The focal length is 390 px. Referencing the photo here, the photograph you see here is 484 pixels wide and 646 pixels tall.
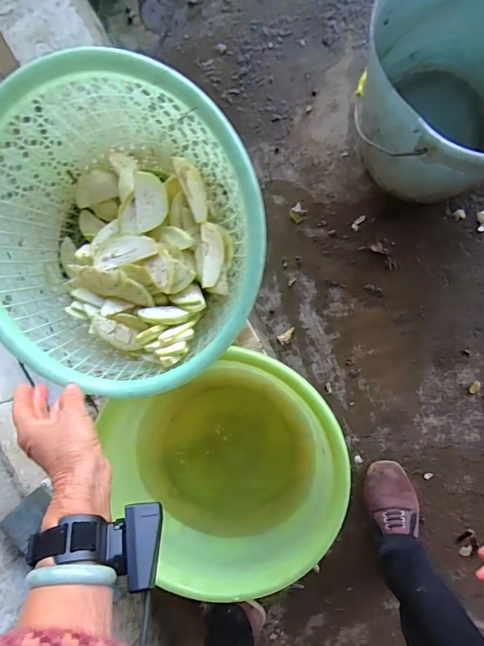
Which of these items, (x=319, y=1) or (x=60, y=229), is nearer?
(x=60, y=229)

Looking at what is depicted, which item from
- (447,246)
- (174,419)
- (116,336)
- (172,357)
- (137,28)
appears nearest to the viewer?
(172,357)

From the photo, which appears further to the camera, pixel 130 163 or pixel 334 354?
pixel 334 354

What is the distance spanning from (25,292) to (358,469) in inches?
26.69

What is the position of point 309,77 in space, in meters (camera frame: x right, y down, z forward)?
(0.131, -0.459, 0.805)

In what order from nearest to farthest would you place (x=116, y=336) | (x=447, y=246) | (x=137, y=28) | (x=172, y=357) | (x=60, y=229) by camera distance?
(x=172, y=357)
(x=116, y=336)
(x=60, y=229)
(x=447, y=246)
(x=137, y=28)

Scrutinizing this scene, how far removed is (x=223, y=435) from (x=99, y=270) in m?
0.314

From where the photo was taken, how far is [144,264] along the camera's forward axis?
0.479 metres

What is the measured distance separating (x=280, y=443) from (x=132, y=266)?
365 millimetres

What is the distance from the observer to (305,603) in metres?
0.794

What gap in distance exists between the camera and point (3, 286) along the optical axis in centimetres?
48.3

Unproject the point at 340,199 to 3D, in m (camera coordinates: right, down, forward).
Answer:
(0.197, -0.236, 0.802)

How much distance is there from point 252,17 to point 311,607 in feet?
3.972

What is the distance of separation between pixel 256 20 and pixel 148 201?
564mm

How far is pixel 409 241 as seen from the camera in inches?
30.68

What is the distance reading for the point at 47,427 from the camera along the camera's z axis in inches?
14.21

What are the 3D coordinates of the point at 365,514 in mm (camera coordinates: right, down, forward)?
(268, 415, 787)

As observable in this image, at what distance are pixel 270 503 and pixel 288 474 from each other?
2.38 inches

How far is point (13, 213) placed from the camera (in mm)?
496

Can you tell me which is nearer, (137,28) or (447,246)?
(447,246)

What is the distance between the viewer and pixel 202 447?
62.5 cm

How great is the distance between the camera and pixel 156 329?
1.528ft

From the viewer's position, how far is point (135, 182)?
1.589 ft
